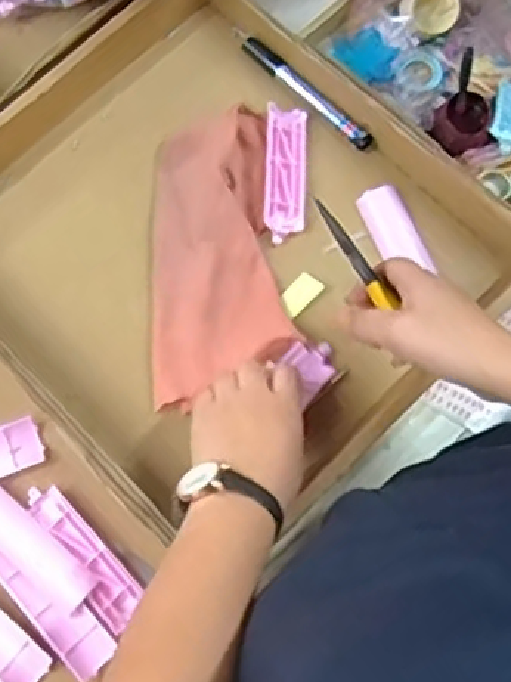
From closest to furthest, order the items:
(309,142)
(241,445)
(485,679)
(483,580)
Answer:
(485,679) < (483,580) < (241,445) < (309,142)

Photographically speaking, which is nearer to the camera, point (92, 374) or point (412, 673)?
point (412, 673)

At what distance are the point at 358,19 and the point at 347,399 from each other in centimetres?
31.7

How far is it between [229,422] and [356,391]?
126mm

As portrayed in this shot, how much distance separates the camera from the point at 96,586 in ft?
1.989

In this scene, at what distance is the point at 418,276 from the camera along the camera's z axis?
21.87 inches

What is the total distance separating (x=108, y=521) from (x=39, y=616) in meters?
0.080

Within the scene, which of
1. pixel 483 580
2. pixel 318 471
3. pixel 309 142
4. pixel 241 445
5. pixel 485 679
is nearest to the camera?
pixel 485 679

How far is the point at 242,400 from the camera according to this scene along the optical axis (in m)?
0.573

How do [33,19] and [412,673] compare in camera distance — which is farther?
[33,19]

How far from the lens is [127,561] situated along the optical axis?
0.616 m

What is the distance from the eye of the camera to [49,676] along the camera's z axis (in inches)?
23.58

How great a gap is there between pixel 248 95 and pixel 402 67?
0.130 meters

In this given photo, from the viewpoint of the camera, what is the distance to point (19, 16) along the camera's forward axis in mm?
706

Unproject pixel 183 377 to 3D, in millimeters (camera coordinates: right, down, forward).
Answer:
(-55, 27, 649)

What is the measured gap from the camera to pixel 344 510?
475 millimetres

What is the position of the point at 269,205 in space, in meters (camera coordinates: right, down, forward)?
(0.011, -0.109, 0.677)

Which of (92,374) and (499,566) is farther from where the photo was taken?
(92,374)

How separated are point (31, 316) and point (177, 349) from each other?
0.124m

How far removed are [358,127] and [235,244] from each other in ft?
0.472

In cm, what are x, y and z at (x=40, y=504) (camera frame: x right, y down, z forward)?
(-15.8, 12.0, 61.9)

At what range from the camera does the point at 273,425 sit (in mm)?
559

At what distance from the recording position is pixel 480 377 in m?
0.505
